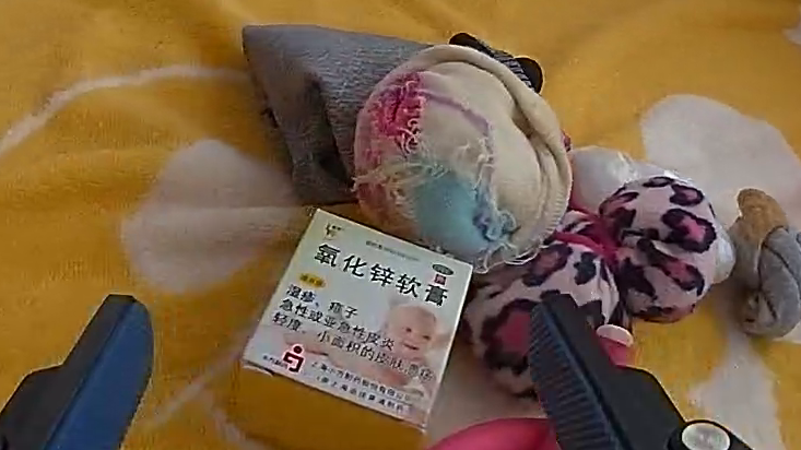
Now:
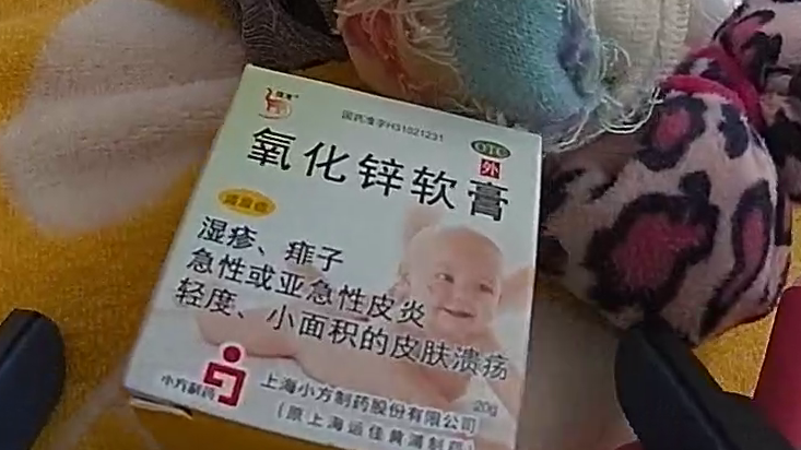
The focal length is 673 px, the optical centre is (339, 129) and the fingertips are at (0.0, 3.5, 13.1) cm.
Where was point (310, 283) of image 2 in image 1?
[339, 322]
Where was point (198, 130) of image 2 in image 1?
[261, 238]
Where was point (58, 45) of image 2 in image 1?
[170, 170]
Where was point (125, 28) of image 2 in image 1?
[215, 165]
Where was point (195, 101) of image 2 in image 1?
[259, 219]
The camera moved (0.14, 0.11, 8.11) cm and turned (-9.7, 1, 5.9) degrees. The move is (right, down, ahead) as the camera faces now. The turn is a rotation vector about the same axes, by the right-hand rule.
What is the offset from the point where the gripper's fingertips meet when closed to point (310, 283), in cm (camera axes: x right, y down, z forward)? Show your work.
In image 1: (339, 322)
Lens distortion: too large to triangulate
Estimated depth ≈ 7.6 cm
Right of the camera = (x - centre x) * depth / focal length = (310 - 339) * 7.6 / 673 = -0.3 cm
Down from the camera = (y - centre y) * depth / focal length = (283 - 129) * 7.6 / 673 = 1.7 cm
From the fingertips = (right, down, depth) - fingertips = (-0.3, 1.7, 7.6) - (0.0, 3.5, 13.1) = (-0.3, -1.8, -5.5) cm
Between the fingers? no
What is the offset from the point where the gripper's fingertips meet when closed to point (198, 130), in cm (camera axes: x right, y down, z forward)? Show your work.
In image 1: (261, 238)
Lens distortion: small
Corrected for the turn = (261, 238) rotated by (9.7, -1, -5.9) degrees = (256, 131)
Shift in x = 256 - 198 = 58 px
Pixels from centre = 256 - 339 = -83 px
Depth = (focal length * move right - pixels from centre * move ahead) / shift = (673 * 0.14 - (-83) * 8.11) / 58 = (94.22 - (-673.13)) / 58 = 767.35 / 58 = 13.2 cm
Right of the camera = (x - centre x) * depth / focal length = (198 - 339) * 13.2 / 673 = -2.8 cm
Down from the camera = (y - centre y) * depth / focal length = (130 - 129) * 13.2 / 673 = 0.0 cm
From the fingertips = (right, down, depth) - fingertips = (-2.8, 0.0, 13.2) - (0.0, 3.5, 13.1) = (-2.8, -3.5, 0.1) cm
Between the fingers? no
